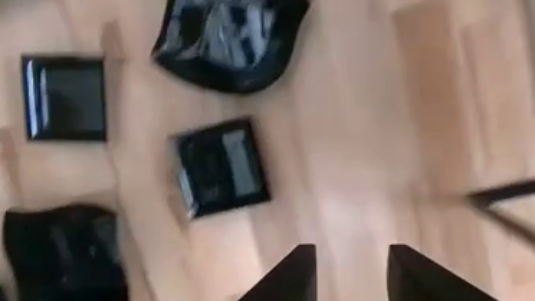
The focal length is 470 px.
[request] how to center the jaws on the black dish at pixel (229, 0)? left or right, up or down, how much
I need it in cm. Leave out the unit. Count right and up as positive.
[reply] [-6.5, 5.9]
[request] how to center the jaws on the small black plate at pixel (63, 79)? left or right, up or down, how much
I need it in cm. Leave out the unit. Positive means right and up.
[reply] [-19.1, 0.7]
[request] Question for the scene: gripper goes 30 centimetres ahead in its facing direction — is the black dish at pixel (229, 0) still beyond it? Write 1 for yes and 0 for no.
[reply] 0
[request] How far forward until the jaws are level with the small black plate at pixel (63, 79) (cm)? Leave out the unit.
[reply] 24.2
